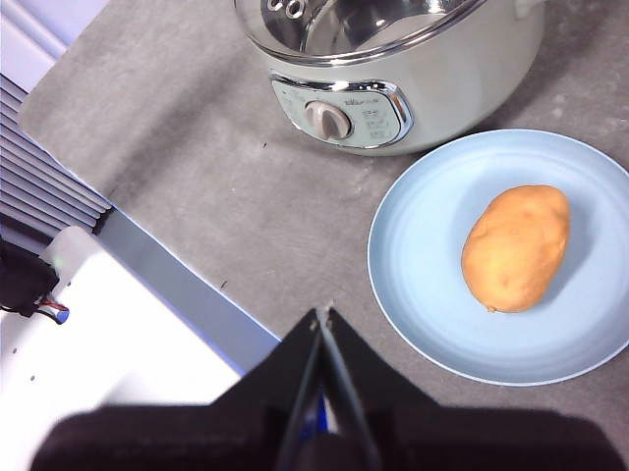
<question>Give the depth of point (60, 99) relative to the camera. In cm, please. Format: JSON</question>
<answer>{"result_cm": 68.0}</answer>
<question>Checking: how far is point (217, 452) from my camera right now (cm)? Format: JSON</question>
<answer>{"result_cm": 5.3}</answer>
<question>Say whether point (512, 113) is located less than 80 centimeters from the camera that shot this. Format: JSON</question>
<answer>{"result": true}</answer>
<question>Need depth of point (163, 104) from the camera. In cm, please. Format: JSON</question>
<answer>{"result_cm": 58.0}</answer>
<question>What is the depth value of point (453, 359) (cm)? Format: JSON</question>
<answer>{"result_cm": 32.0}</answer>
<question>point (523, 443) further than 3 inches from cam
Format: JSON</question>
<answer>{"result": false}</answer>
